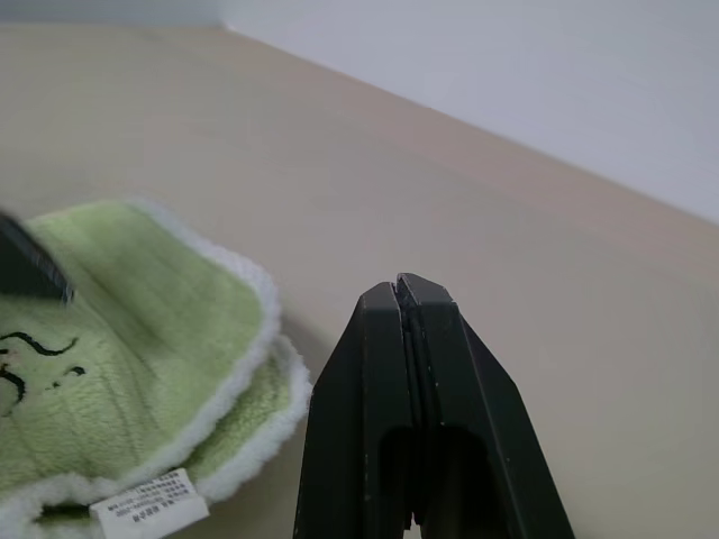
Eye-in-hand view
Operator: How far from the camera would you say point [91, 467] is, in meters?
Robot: Its depth is about 0.122 m.
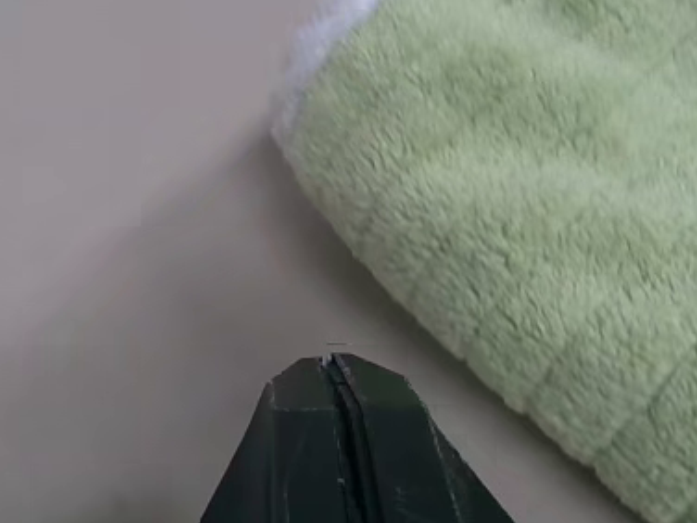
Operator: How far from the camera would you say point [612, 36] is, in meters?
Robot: Its depth is about 0.133 m.
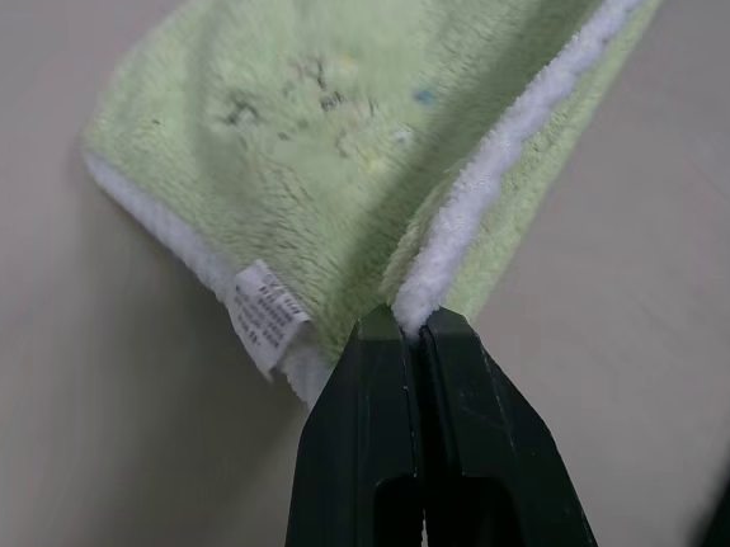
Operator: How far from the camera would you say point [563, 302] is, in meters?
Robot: Its depth is about 0.157 m.
